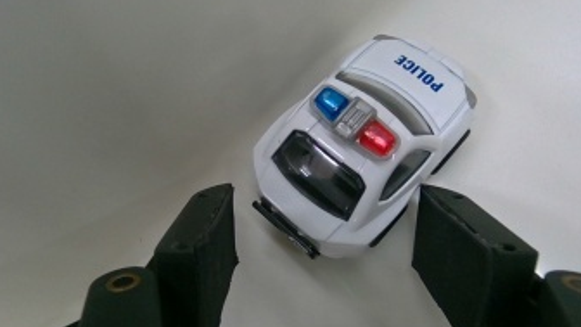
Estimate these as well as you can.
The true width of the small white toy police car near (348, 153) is 3.5 centimetres.
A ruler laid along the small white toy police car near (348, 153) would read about 6.4 centimetres.
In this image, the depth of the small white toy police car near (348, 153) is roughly 8.3 centimetres.
